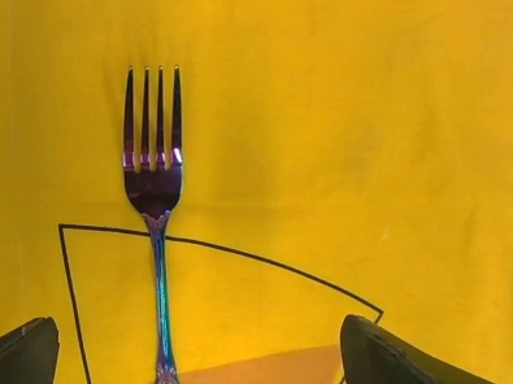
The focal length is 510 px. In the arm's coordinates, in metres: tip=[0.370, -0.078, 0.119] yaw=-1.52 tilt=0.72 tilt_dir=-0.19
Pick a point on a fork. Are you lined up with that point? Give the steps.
Fork: pixel (151, 180)
Spot straight below the gripper: (157, 272)
Error right in the image: about -0.003 m
Error up in the image: about 0.042 m
Image right, in the arm's axes = (cos(yaw), sin(yaw)) = (cos(-1.52), sin(-1.52)) = (0.051, -0.999)
Image up, in the arm's axes = (-sin(yaw), cos(yaw)) = (0.999, 0.051)
Move = error right * image right + error up * image up = -0.003 * (0.051, -0.999) + 0.042 * (0.999, 0.051) = (0.042, 0.005) m
Target = tip + move = (0.370, -0.078) + (0.042, 0.005) = (0.412, -0.073) m
Length of the move = sqrt(0.042^2 + 0.005^2) = 0.042 m
Lined up (within 0.02 m)? 0.042 >= 0.02, so no
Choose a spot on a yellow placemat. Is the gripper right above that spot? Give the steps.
Yellow placemat: pixel (392, 138)
Spot straight below the gripper: (157, 272)
Error right in the image: about 0.116 m
Error up in the image: about 0.063 m
Image right, in the arm's axes = (cos(yaw), sin(yaw)) = (cos(-1.52), sin(-1.52)) = (0.051, -0.999)
Image up, in the arm's axes = (-sin(yaw), cos(yaw)) = (0.999, 0.051)
Move = error right * image right + error up * image up = 0.116 * (0.051, -0.999) + 0.063 * (0.999, 0.051) = (0.069, -0.113) m
Target = tip + move = (0.370, -0.078) + (0.069, -0.113) = (0.439, -0.191) m
Length of the move = sqrt(0.069^2 + (-0.113)^2) = 0.132 m
Lined up (within 0.02 m)? 0.132 >= 0.02, so no
